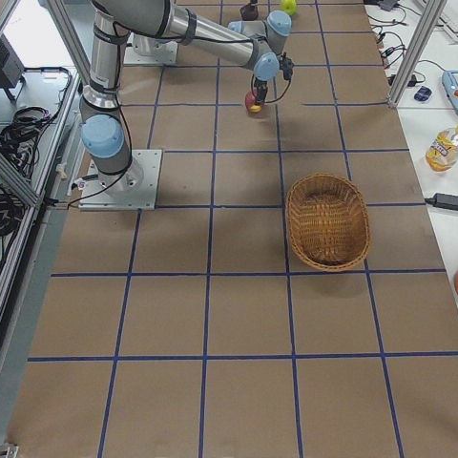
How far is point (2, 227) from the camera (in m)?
1.895
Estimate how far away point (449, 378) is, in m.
0.913
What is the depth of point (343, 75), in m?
1.502
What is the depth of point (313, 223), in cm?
112.4
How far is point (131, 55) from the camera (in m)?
1.556
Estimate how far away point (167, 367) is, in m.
0.932
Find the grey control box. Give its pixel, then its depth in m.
(5, 70), 2.191 m
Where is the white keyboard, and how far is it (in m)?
(453, 27), 1.741 m
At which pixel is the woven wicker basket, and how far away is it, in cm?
(328, 222), 112.7 cm
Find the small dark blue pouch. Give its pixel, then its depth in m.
(423, 94), 1.520 m
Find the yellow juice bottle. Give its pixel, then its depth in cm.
(447, 146), 125.7 cm
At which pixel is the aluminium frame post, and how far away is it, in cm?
(429, 26), 111.6 cm
